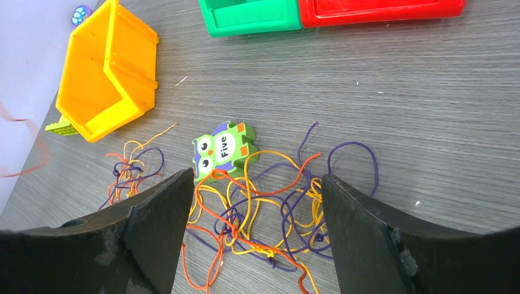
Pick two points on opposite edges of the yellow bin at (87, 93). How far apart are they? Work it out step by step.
True size: about 17.8 cm
Edges: (63, 114), (154, 31)
Size in pixels = sqrt((154 - 63)^2 + (114 - 31)^2) = 123 px
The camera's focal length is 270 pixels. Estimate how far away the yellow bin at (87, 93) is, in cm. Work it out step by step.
Distance = focal length * true size / size in pixels = 270 * 17.8 / 123 = 39.1 cm
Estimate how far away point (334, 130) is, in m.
0.227
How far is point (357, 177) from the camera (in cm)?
20.6
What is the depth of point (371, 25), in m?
0.237
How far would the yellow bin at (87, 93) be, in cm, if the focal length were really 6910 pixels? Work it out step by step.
Distance = focal length * true size / size in pixels = 6910 * 17.8 / 123 = 1000.0 cm
